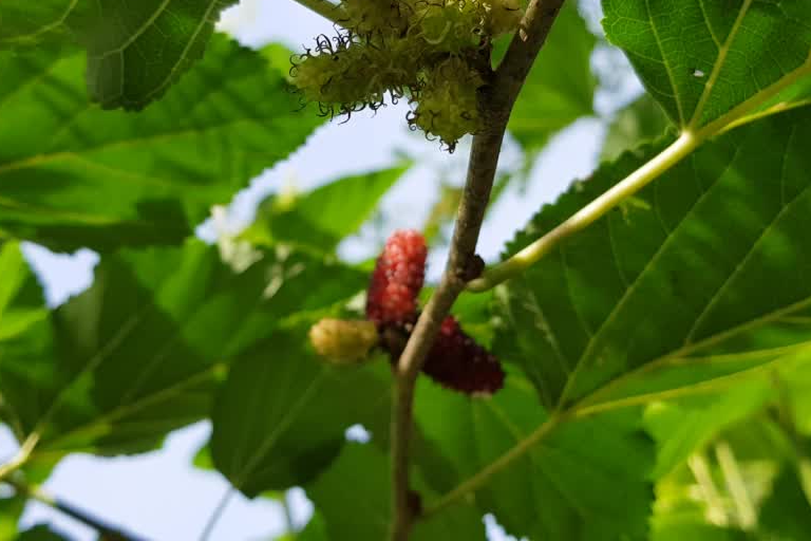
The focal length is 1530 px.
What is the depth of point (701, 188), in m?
0.282
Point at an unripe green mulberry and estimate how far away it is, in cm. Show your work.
Position in the image: (449, 101)
Opposite edges: (440, 141), (458, 58)
Apparent size = sqrt((458 - 440)^2 + (141 - 58)^2) = 85 px
Actual size: about 1.3 cm
Depth = focal length * actual size / apparent size = 1530 * 1.3 / 85 = 23.4 cm
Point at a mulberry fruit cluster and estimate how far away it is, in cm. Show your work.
Position in the image: (407, 45)
Opposite edges: (296, 59), (517, 26)
Apparent size = sqrt((517 - 296)^2 + (59 - 26)^2) = 223 px
Actual size: about 3.5 cm
Depth = focal length * actual size / apparent size = 1530 * 3.5 / 223 = 24.0 cm
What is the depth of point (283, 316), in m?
0.356
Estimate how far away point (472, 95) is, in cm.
23.0
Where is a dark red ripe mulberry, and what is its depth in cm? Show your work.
Position in the image: (397, 277)
Opposite edges: (381, 323), (413, 231)
Apparent size = sqrt((413 - 381)^2 + (323 - 231)^2) = 97 px
Actual size: about 1.9 cm
Depth = focal length * actual size / apparent size = 1530 * 1.9 / 97 = 30.0 cm
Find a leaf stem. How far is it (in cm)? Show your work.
Position in the image: (590, 212)
Opposite edges: (469, 288), (703, 136)
Apparent size = sqrt((703 - 469)^2 + (288 - 136)^2) = 279 px
Actual size: about 4.6 cm
Depth = focal length * actual size / apparent size = 1530 * 4.6 / 279 = 25.2 cm
